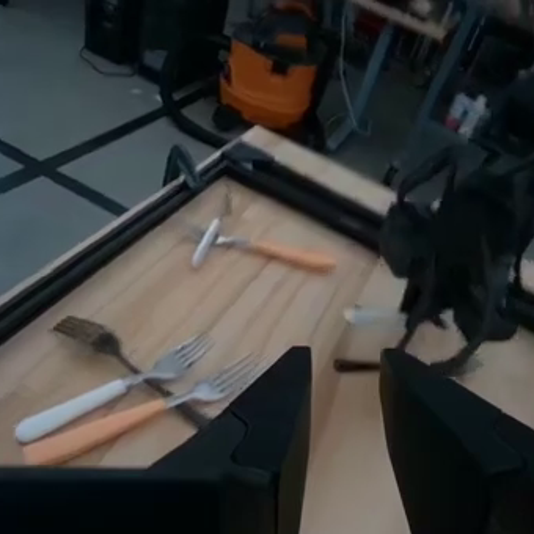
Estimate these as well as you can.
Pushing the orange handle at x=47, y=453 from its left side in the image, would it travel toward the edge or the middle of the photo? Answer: The middle.
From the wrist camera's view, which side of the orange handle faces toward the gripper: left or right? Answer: Right.
